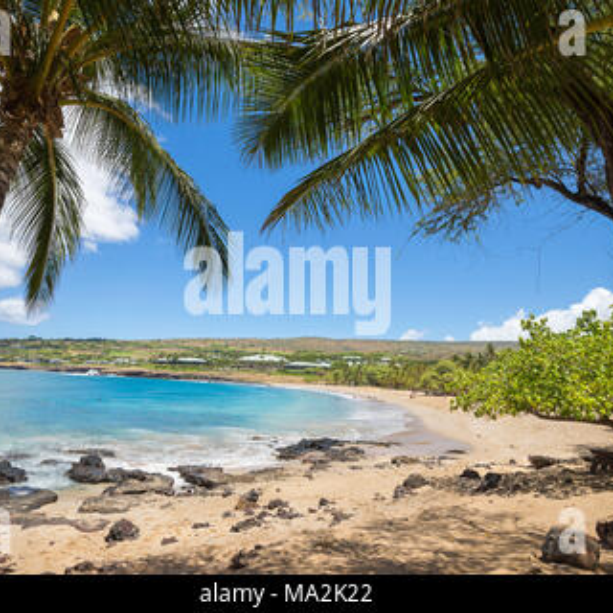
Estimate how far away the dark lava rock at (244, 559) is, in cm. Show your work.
Endpoints: (257, 544), (234, 570)
True size ~ 36.2 cm
Apparent size = sqrt((257 - 234)**2 + (570 - 544)**2) = 35 px
Focal length ~ 430 px
Depth = focal length * true size / apparent size = 430 * 36.2 / 35 = 444.7 cm
